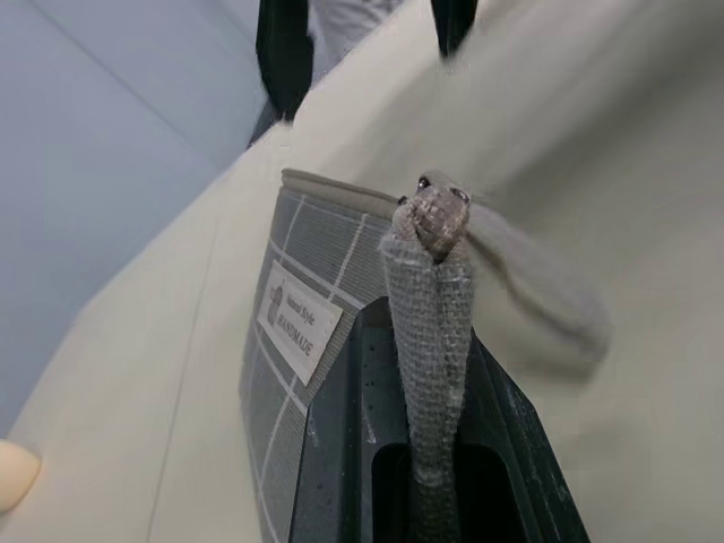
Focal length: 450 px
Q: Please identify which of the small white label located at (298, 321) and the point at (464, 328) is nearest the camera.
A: the point at (464, 328)
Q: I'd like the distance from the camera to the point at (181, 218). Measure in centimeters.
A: 68.0 cm
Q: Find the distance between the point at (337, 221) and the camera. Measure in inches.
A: 6.0 in
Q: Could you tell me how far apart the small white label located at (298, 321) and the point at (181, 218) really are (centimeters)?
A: 58.4 cm
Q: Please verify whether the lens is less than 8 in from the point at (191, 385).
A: no
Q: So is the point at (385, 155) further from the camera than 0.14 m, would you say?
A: yes
